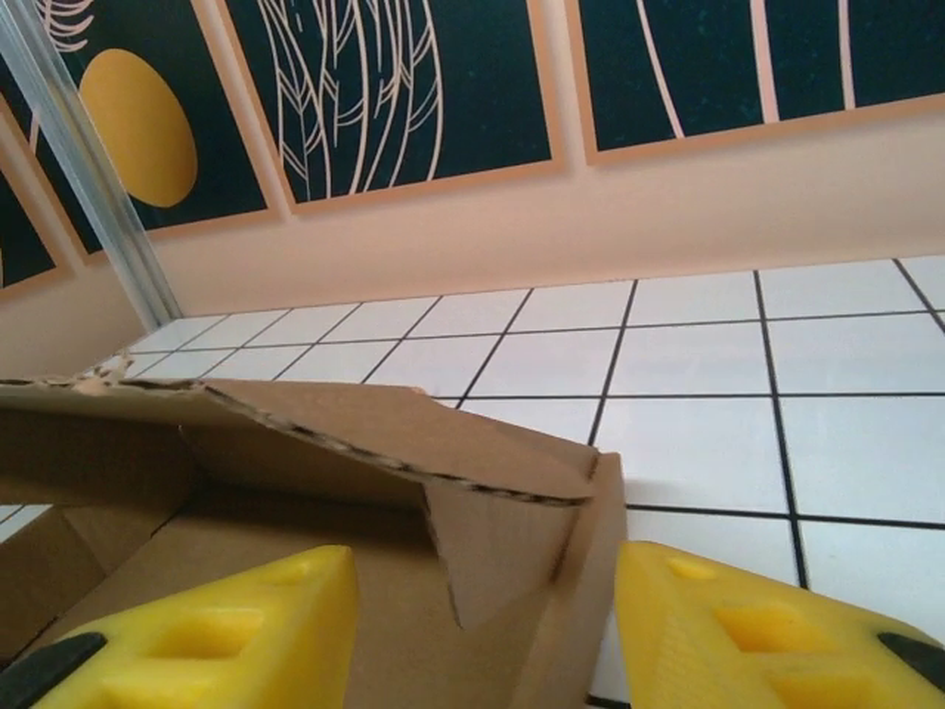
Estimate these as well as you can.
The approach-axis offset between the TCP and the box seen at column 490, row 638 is 8.6 centimeters.
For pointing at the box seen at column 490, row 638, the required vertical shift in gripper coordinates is down.
